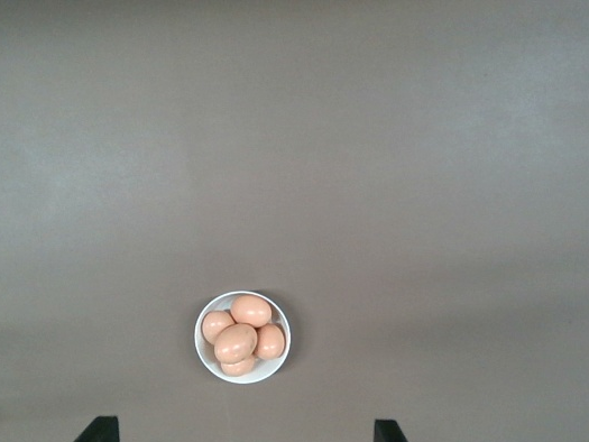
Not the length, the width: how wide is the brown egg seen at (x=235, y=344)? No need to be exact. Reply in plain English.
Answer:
About 5 cm across.
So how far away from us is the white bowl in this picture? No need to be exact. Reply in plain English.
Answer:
Maybe 55 cm.
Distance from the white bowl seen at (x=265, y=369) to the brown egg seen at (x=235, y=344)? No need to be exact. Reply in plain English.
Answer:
About 6 cm, straight-line.
